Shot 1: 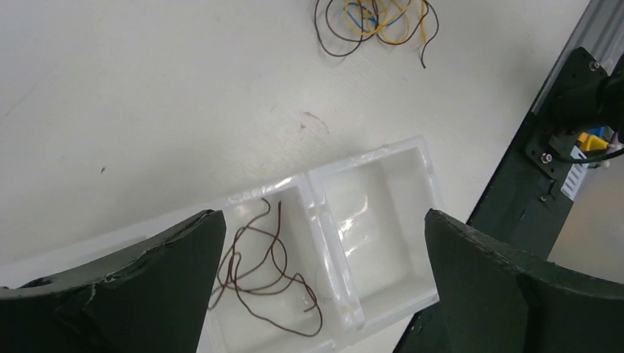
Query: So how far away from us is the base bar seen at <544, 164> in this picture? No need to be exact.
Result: 18 inches
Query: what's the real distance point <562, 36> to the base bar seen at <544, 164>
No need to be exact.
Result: 8 inches
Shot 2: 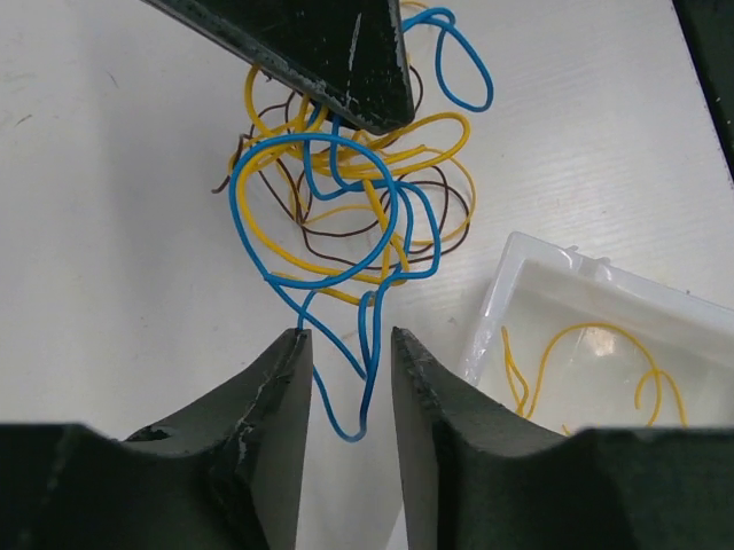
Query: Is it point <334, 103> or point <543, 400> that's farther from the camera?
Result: Point <543, 400>
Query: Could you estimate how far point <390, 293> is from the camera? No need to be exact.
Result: 12 inches
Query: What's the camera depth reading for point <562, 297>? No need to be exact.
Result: 11 inches
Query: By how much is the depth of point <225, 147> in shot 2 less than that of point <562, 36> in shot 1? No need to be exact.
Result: 6 inches
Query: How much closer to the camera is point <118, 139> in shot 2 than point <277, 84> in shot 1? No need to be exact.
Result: 2 inches
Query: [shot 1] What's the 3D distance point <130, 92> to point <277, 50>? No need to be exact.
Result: 6 inches
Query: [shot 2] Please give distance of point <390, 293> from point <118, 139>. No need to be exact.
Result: 8 inches
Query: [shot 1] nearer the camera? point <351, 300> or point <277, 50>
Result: Point <351, 300>
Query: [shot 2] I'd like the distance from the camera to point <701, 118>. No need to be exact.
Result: 11 inches
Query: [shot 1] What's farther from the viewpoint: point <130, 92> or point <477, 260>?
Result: Point <130, 92>
